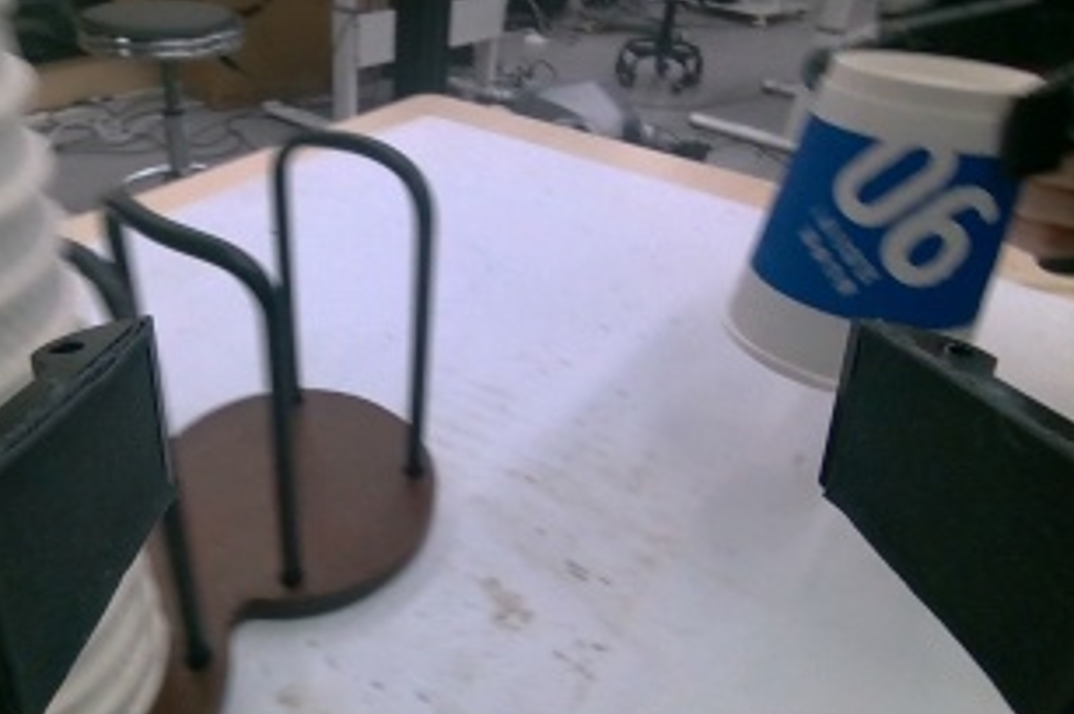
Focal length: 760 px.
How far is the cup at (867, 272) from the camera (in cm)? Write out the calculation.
Physical span ~ 10.0 cm
Edges: (822, 386), (952, 61)
Span in the image = sqrt((952 - 822)**2 + (386 - 61)**2) = 350 px
Depth = focal length * physical span / span in the image = 760 * 10.0 / 350 = 21.7 cm
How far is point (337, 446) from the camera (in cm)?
30.1
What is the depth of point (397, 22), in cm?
142.7
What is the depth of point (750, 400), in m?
0.36
